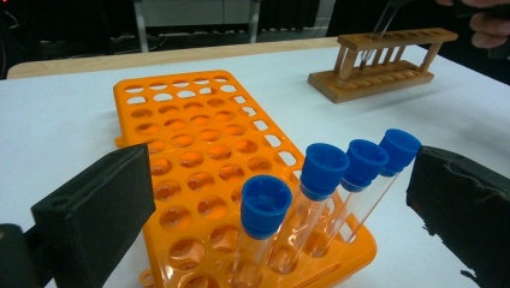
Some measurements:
Input: Which should a helper touch first if told to work through the objects from left to right in this photo, the blue-capped test tube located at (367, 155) or the blue cap located at (266, 201)?
Output: the blue cap
Input: Told to pick the object farther right in the photo, which should the robot choose: the blue cap located at (266, 201) or the blue-capped test tube?
Output: the blue-capped test tube
